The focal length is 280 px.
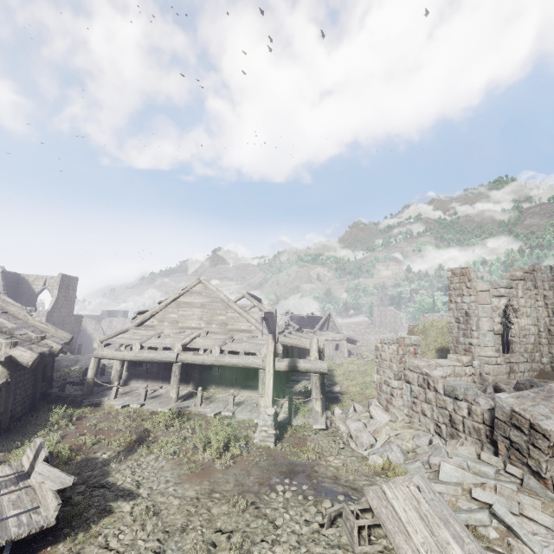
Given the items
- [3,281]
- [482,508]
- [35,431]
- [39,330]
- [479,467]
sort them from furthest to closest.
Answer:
[3,281] → [39,330] → [35,431] → [479,467] → [482,508]

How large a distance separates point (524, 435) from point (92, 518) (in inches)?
404

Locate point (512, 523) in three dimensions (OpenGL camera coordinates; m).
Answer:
(4.94, -5.16, -5.80)

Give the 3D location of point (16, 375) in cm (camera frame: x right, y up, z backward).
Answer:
(-1044, -393, -1108)

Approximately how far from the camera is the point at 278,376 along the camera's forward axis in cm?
1446

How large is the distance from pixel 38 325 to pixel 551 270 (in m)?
27.5

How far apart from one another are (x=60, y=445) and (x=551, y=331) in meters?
22.2

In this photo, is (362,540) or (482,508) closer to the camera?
(362,540)

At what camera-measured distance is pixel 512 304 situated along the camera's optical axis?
14.6m

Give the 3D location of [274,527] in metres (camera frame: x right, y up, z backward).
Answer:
(-0.05, -5.51, -6.09)

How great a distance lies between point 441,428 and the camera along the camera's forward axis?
937 centimetres

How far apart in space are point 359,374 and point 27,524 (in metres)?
17.7

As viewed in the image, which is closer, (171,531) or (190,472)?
(171,531)

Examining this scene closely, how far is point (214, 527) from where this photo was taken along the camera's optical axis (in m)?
6.02

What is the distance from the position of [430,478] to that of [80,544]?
8.35m

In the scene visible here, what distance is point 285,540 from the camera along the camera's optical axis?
18.9 feet

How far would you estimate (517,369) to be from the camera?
14047 mm

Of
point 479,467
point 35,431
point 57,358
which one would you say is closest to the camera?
point 479,467

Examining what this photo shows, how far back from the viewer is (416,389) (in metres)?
10.5

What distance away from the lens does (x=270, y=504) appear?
6.83 metres

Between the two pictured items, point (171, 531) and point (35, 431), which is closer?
point (171, 531)

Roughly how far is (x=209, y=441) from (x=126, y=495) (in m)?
3.27

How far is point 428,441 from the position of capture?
30.1ft
